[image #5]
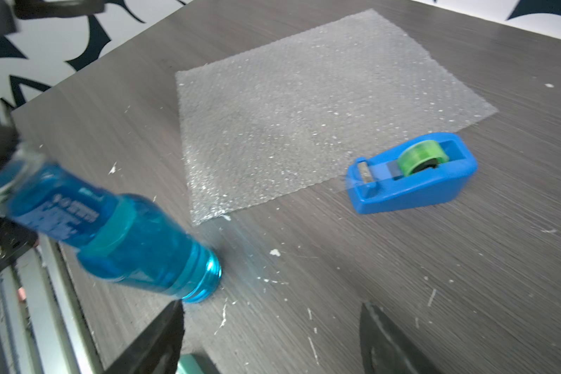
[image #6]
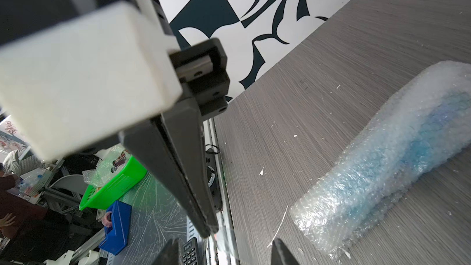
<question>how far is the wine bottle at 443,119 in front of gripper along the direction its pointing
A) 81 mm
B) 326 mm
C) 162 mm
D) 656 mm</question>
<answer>C</answer>
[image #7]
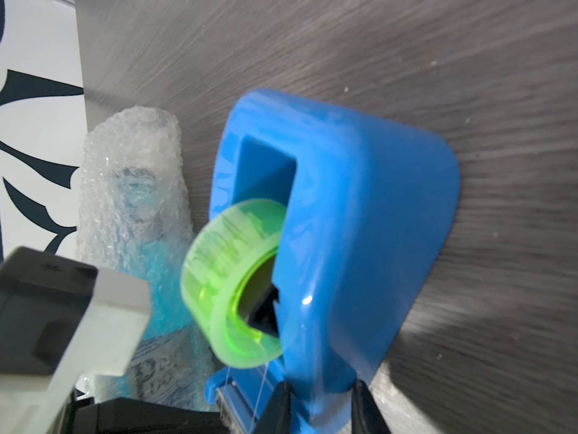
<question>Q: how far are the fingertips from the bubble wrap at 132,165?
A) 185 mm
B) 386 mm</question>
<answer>A</answer>
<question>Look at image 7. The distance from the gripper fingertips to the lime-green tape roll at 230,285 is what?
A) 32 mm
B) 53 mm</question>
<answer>B</answer>
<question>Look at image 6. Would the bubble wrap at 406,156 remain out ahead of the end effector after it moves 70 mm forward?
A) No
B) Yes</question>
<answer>B</answer>
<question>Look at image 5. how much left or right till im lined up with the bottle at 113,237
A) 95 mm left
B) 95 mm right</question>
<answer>A</answer>
